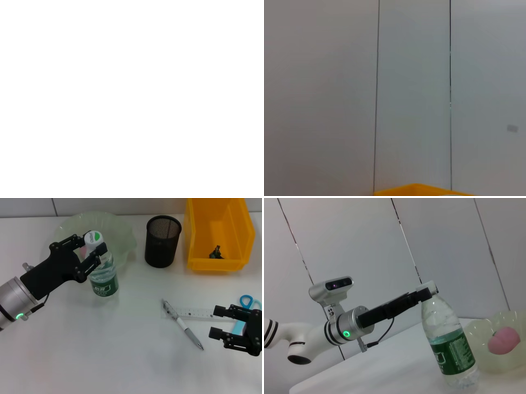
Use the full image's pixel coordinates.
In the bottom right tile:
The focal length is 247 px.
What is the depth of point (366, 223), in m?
0.957
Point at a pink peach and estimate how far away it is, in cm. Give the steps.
Position in the image: (503, 341)
Edges: (492, 353), (515, 329)
Apparent size = sqrt((515 - 492)**2 + (353 - 329)**2) = 33 px
True size ~ 6.6 cm
Depth = focal length * true size / apparent size = 247 * 6.6 / 33 = 49.4 cm
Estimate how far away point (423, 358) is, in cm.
64.4
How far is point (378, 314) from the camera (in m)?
0.459
